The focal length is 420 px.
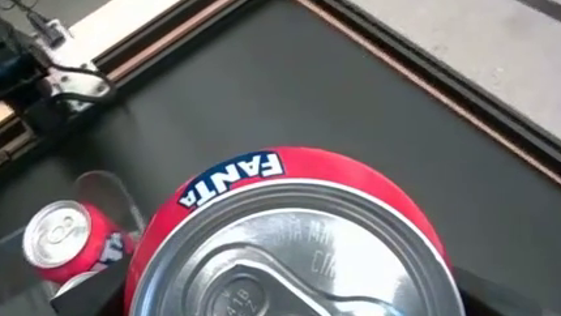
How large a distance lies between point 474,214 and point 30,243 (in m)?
0.382

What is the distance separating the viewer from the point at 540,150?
1.359 ft

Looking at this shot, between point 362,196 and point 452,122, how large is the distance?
427 millimetres

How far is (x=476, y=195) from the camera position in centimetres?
41.5

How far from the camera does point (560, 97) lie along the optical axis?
1428mm

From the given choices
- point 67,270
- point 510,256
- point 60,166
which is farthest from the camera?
point 60,166

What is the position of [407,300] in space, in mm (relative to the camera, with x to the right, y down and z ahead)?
(20, 23, 69)

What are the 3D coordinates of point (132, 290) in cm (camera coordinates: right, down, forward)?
(-2.8, 2.5, 7.6)

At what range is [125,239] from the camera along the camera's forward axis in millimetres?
333

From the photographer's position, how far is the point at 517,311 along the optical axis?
0.242 ft

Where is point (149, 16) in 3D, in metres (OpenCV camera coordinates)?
(-0.187, -0.200, 0.599)

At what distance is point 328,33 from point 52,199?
0.392m

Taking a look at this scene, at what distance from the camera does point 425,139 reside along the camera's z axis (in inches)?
17.86

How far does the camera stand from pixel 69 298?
0.229 feet

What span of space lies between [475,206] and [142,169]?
0.349 meters

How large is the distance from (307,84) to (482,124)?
0.626ft

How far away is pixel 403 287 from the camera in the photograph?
0.226 ft

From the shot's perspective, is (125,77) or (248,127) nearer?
(248,127)

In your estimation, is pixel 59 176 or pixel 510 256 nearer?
pixel 510 256

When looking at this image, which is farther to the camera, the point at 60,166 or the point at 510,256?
the point at 60,166

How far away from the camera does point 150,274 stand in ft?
0.206

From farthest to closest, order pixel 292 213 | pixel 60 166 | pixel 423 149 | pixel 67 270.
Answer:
pixel 60 166 → pixel 423 149 → pixel 67 270 → pixel 292 213

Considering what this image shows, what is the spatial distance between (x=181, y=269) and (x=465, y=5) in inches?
73.26
